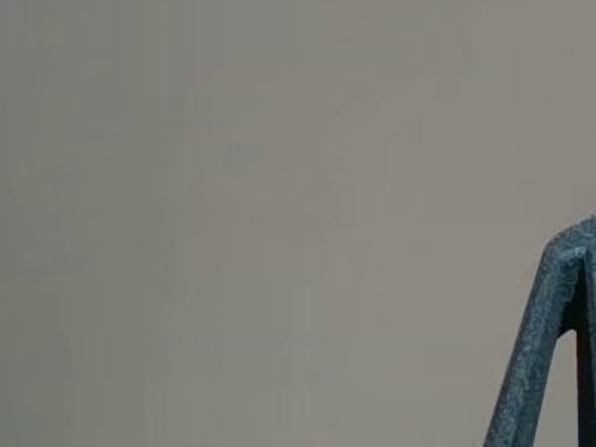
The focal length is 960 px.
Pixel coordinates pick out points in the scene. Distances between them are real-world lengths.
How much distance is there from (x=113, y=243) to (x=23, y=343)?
0.112 meters

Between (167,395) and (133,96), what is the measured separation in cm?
25.3

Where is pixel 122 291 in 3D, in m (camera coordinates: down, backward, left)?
(0.051, -0.748, 0.122)

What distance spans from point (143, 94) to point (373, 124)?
0.489ft

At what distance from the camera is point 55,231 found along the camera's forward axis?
722mm

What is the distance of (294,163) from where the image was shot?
694 millimetres

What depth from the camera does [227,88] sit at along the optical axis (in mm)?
665

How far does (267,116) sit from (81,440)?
32.2 cm

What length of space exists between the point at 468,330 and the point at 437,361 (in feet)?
0.130

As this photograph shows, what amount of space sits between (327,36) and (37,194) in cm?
22.6

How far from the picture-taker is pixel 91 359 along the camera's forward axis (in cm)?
77.7

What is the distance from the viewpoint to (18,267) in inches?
29.03

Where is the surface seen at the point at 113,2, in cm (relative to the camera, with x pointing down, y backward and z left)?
(-13.2, -63.7, 10.6)

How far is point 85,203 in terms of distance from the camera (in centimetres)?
71.1

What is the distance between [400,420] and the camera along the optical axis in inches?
32.38

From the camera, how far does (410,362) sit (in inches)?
31.05

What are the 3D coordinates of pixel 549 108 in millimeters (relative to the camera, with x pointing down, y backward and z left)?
(-82, -669, -177)

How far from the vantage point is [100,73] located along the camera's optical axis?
664mm
